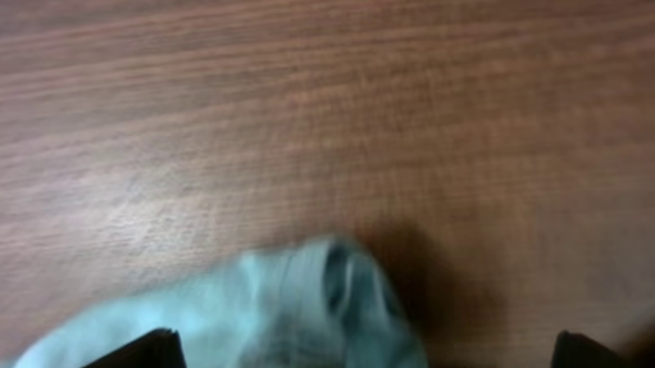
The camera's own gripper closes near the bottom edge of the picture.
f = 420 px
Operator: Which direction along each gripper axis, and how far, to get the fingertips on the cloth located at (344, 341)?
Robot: 0.3 in to the left / 0.8 in down / 1.0 in forward
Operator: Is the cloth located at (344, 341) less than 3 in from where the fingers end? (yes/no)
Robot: Yes
